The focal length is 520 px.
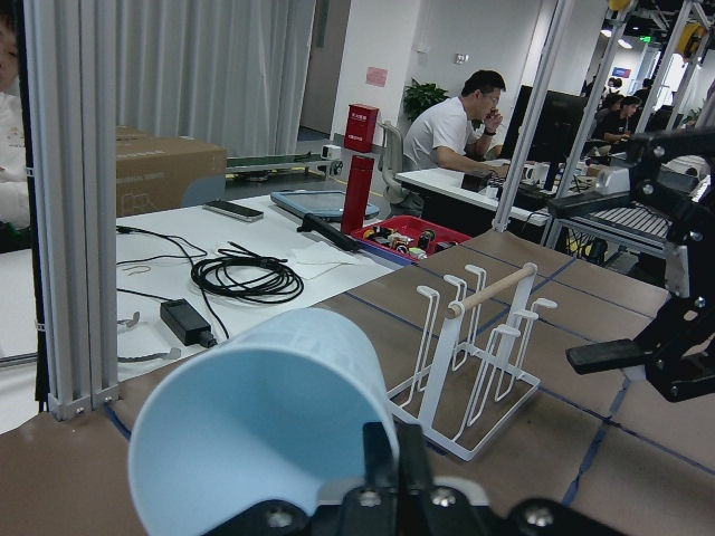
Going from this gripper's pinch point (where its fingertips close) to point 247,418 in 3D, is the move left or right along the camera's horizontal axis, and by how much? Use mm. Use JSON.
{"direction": "left", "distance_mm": 57}

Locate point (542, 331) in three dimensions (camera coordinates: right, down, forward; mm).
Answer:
(334, 112, 950)

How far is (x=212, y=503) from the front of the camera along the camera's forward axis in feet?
0.57

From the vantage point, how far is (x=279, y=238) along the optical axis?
1.35m

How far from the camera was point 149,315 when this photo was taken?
2.985 ft

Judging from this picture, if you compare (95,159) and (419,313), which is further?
(419,313)

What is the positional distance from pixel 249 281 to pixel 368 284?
246 millimetres

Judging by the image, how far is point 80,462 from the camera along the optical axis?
50.6cm

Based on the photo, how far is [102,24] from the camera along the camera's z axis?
434 millimetres

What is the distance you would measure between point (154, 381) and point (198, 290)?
0.41 metres

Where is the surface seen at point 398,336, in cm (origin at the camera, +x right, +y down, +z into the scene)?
(6.2, 10.8, 84.3)

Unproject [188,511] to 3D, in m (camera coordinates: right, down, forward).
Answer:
(-0.056, 0.078, 0.167)

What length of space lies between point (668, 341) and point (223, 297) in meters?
0.85

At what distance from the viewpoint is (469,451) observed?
0.61 metres

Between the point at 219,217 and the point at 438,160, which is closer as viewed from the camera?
the point at 219,217

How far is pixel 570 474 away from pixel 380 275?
707mm

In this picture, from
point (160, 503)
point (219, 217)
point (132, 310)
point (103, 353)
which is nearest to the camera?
point (160, 503)

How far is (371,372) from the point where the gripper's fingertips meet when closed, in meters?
0.03

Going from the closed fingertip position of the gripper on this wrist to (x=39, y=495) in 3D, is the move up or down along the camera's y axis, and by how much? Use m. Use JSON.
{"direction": "down", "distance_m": 0.146}

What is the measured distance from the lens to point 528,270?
714 millimetres

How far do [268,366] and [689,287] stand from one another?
8.83 inches

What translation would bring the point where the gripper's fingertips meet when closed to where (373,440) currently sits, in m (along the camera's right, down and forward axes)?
(-0.009, -0.010, -0.015)

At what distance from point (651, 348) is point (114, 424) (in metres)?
0.52

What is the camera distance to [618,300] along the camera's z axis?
115.7 centimetres

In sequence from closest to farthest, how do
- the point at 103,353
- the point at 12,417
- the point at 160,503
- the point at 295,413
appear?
the point at 160,503
the point at 295,413
the point at 103,353
the point at 12,417

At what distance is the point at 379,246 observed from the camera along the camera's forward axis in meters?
1.34

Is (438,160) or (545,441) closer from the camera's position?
(545,441)
